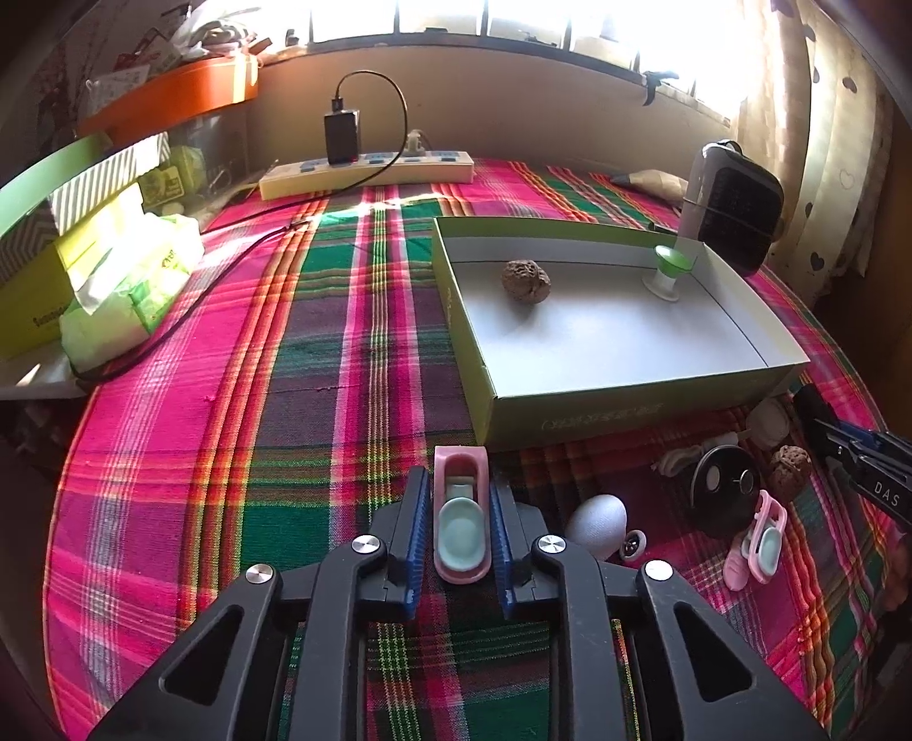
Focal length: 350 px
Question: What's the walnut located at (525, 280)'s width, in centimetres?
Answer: 2.7 cm

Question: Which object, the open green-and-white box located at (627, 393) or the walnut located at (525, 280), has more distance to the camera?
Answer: The walnut

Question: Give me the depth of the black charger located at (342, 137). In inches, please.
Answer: 12.2 in

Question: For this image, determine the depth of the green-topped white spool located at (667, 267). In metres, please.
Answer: 0.210 m

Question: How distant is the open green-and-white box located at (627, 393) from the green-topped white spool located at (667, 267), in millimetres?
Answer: 154 mm

